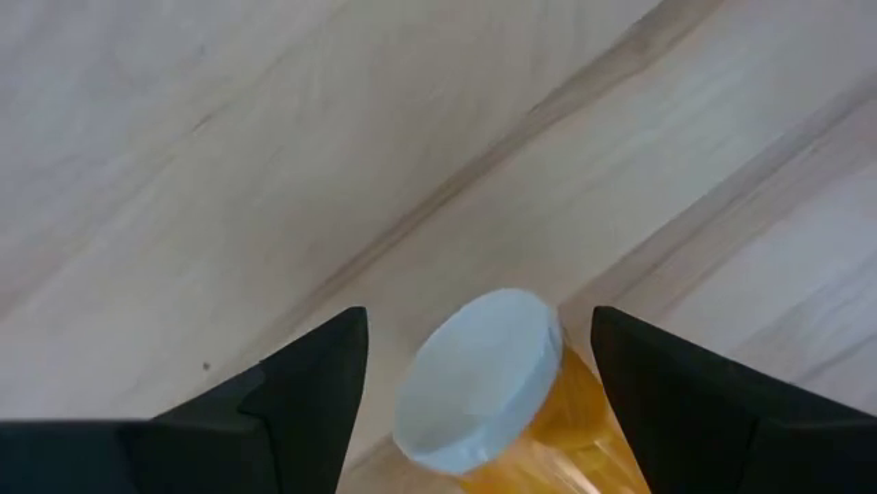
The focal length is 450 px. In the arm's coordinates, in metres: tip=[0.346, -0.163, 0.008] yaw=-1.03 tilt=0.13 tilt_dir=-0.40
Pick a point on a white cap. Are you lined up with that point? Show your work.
White cap: pixel (478, 382)
Where the gripper would land: (483, 329)
Gap right in the picture: about -0.003 m
Gap up in the picture: about -0.007 m
Picture right, in the arm's axes = (cos(yaw), sin(yaw)) = (cos(-1.03), sin(-1.03)) = (0.515, -0.857)
Picture up, in the arm's axes = (-sin(yaw), cos(yaw)) = (0.857, 0.515)
Move = gap right * picture right + gap up * picture up = -0.003 * (0.515, -0.857) + (-0.007) * (0.857, 0.515) = (-0.008, -0.001) m
New position = tip + move = (0.346, -0.163) + (-0.008, -0.001) = (0.338, -0.164) m
Length of the move = sqrt((-0.008)^2 + (-0.001)^2) = 0.008 m
Lined up (within 0.02 m)? 0.008 < 0.02, so yes
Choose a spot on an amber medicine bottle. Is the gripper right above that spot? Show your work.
Amber medicine bottle: pixel (569, 432)
Where the gripper would land: (483, 329)
Gap right in the picture: about 0.019 m
Gap up in the picture: about -0.022 m
Picture right, in the arm's axes = (cos(yaw), sin(yaw)) = (cos(-1.03), sin(-1.03)) = (0.515, -0.857)
Picture up, in the arm's axes = (-sin(yaw), cos(yaw)) = (0.857, 0.515)
Move = gap right * picture right + gap up * picture up = 0.019 * (0.515, -0.857) + (-0.022) * (0.857, 0.515) = (-0.009, -0.028) m
New position = tip + move = (0.346, -0.163) + (-0.009, -0.028) = (0.337, -0.191) m
Length of the move = sqrt((-0.009)^2 + (-0.028)^2) = 0.029 m
Lined up (within 0.02 m)? 0.029 >= 0.02, so no
